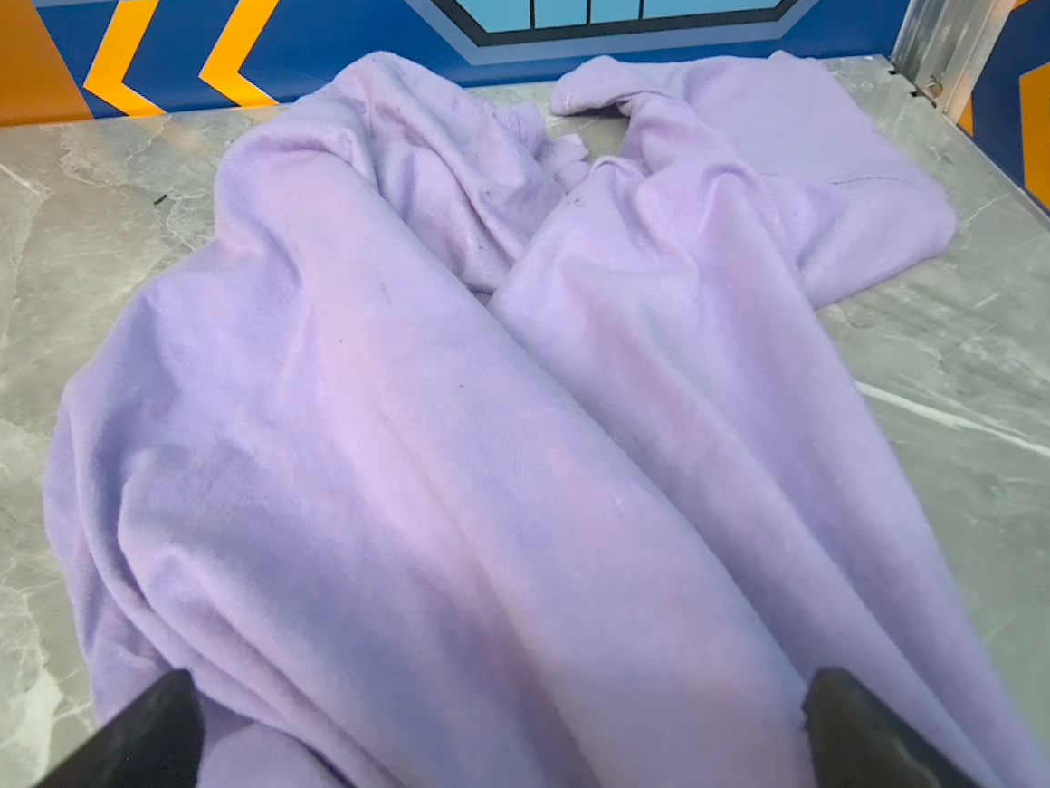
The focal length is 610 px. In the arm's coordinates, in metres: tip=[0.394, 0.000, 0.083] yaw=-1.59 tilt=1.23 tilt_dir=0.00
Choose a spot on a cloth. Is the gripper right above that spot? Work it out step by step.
Cloth: at (501, 546)
Spot straight below the gripper: (512, 773)
Error right in the image ~ -0.001 m
Error up in the image ~ 0.038 m
Image right, in the arm's axes = (cos(yaw), sin(yaw)) = (cos(-1.59), sin(-1.59)) = (-0.019, -1.000)
Image up, in the arm's axes = (-sin(yaw), cos(yaw)) = (1.000, -0.019)
Move = error right * image right + error up * image up = -0.001 * (-0.019, -1.000) + 0.038 * (1.000, -0.019) = (0.038, 0.000) m
Goal = tip + move = (0.394, 0.000) + (0.038, 0.000) = (0.432, 0.000) m
Distance to move = sqrt(0.038**2 + 0.000**2) = 0.038 m
Lined up (within 0.02 m)? 0.038 >= 0.02, so no
